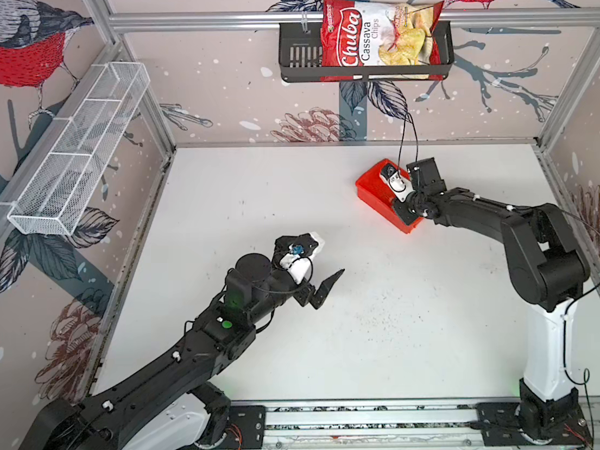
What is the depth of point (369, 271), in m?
0.95
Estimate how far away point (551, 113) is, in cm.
120.0
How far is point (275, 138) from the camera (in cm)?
125.9
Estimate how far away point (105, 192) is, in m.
0.97
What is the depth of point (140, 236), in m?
1.08
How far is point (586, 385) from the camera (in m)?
0.76
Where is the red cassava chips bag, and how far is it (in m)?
(356, 32), 0.889 m
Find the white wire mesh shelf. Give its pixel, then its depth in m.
(54, 201), 0.707 m
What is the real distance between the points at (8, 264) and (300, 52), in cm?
71.6
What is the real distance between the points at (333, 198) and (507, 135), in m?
0.61
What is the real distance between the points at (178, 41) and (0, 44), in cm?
39.3
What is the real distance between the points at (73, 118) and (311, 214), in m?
0.58
